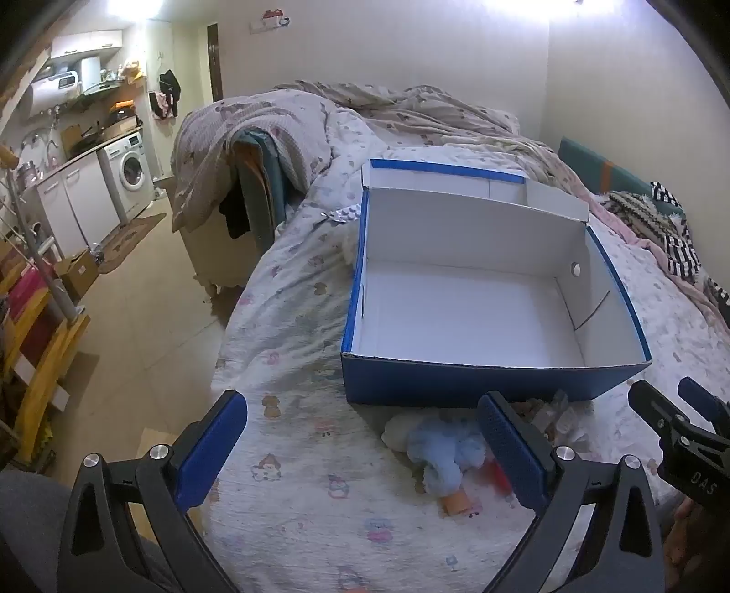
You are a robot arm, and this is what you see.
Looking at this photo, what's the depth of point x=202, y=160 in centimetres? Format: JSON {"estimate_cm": 58}
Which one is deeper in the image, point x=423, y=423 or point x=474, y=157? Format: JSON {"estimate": "point x=474, y=157"}
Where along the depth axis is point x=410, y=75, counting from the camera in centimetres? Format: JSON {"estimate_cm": 120}
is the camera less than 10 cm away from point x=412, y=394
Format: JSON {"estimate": false}
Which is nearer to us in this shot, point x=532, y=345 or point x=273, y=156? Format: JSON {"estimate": "point x=532, y=345"}
